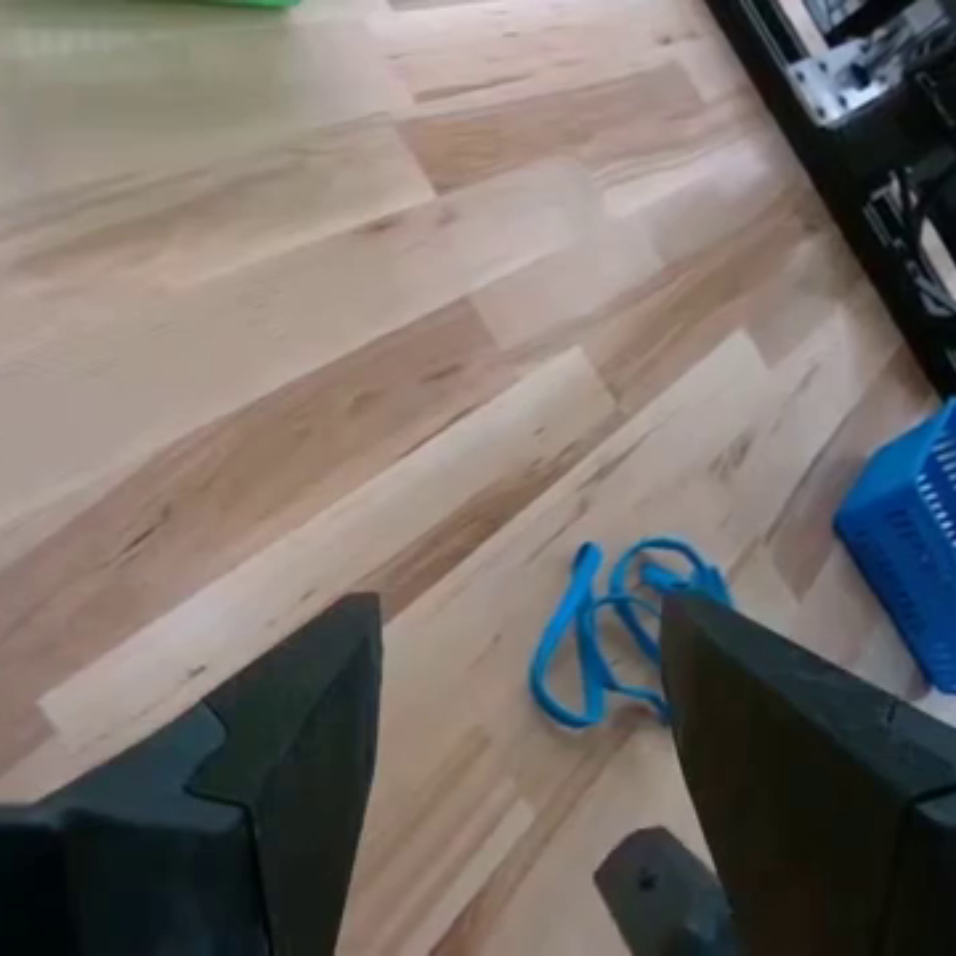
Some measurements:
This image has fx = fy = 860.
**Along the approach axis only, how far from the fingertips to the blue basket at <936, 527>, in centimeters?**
Around 32.2 centimeters.

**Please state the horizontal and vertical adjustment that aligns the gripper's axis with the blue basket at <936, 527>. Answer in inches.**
Right 9.6 inches, down 4.7 inches.

